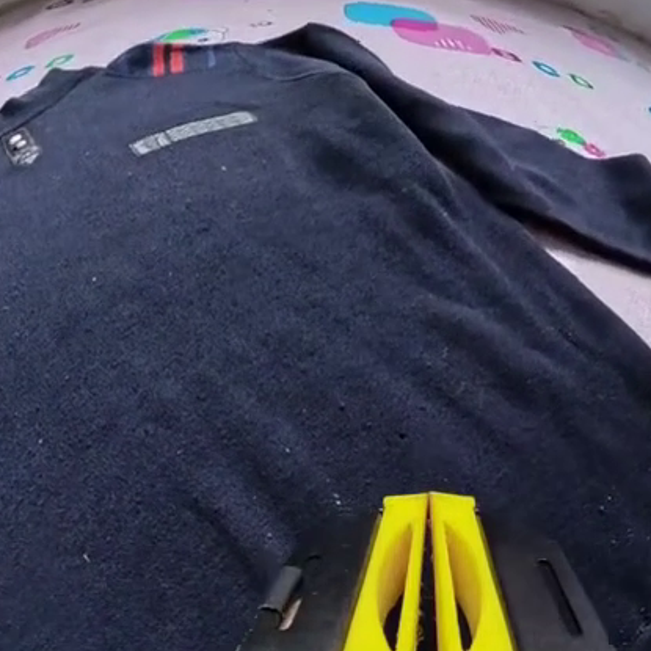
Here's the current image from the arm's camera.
Q: Pixel (559, 239) further away than pixel (554, 488)? (yes/no)
A: yes
Q: depth from camera for pixel (283, 452)
A: 19.7 cm
Q: depth check: pixel (457, 432) beyond pixel (298, 124)? (yes/no)
A: no
Q: ok so pixel (388, 267) and pixel (301, 640), which one is further away from the camera in this shot
A: pixel (388, 267)
Q: How far is pixel (388, 267) to pixel (283, 452)?
A: 12.7 cm
Q: Checking: how far is pixel (457, 432) from pixel (301, 640)?
A: 15.7 cm
